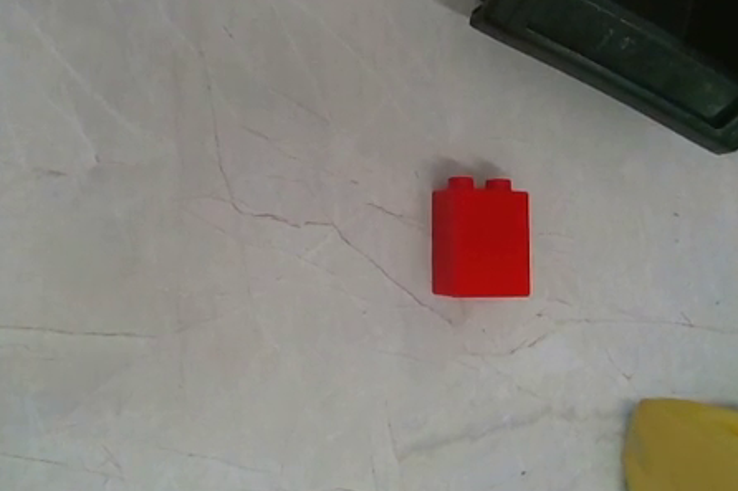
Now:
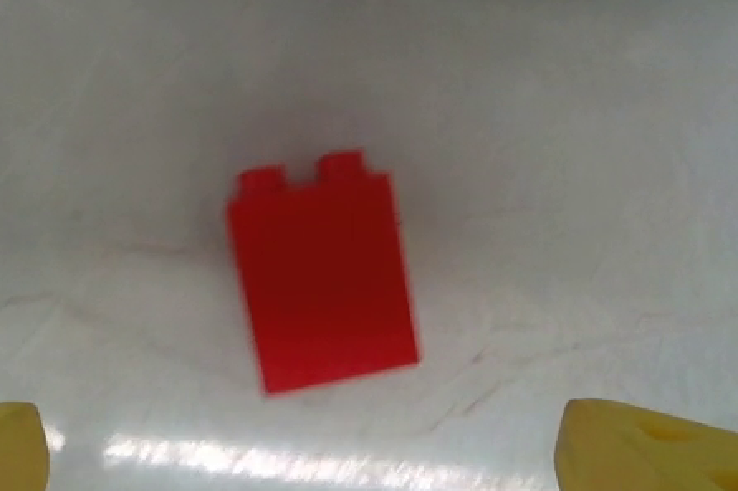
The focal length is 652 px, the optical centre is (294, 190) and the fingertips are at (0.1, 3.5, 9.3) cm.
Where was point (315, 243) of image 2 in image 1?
[489, 219]
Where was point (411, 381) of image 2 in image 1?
[506, 319]
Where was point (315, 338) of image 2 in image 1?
[482, 271]
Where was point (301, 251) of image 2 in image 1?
[482, 222]
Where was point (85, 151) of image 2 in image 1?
[366, 149]
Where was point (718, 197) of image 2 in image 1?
[658, 253]
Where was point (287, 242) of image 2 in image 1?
[476, 215]
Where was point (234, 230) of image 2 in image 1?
[436, 208]
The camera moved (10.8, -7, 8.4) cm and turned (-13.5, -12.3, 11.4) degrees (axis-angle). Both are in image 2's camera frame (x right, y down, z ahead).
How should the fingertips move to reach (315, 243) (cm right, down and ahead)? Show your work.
In image 1: (489, 219)
Lens distortion: small
Without the rotation = (489, 219) rotated by (13.5, 12.3, -11.4) degrees = (648, 0)
Disparity in x = 648 - 315 = 333 px
Pixels from centre = 648 - 294 = 354 px
Depth = (focal length * move right - pixels from centre * move ahead) / disparity = (652 * 10.8 - 354 * 8.4) / 333 = (7041.6 - 2973.6) / 333 = 4068 / 333 = 12.2 cm
Right of the camera = (x - centre x) * depth / focal length = (315 - 294) * 12.2 / 652 = 0.4 cm
Down from the camera = (y - centre y) * depth / focal length = (243 - 190) * 12.2 / 652 = 1.0 cm
From the fingertips = (right, down, depth) - fingertips = (0.4, 1.0, 12.2) - (0.1, 3.5, 9.3) = (0.3, -2.5, 2.9) cm
If I closed now, would that point be between the fingertips? no
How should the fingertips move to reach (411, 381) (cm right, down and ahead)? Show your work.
In image 1: (506, 319)
Lens distortion: small
Without the rotation = (506, 319) rotated by (13.5, 12.3, -11.4) degrees = (680, 106)
Disparity in y = 106 - 381 = -275 px
Pixels from centre = 106 - 190 = -84 px
Depth = (focal length * move down - pixels from centre * move ahead) / disparity = (652 * (-7) - (-84) * 8.4) / (-275) = (-4564 - (-705.6)) / (-275) = -3858.4 / (-275) = 14.0 cm
Right of the camera = (x - centre x) * depth / focal length = (411 - 294) * 14.0 / 652 = 2.5 cm
Down from the camera = (y - centre y) * depth / focal length = (381 - 190) * 14.0 / 652 = 4.1 cm
From the fingertips = (right, down, depth) - fingertips = (2.5, 4.1, 14.0) - (0.1, 3.5, 9.3) = (2.4, 0.6, 4.7) cm
If I closed now, would that point be between the fingertips? no
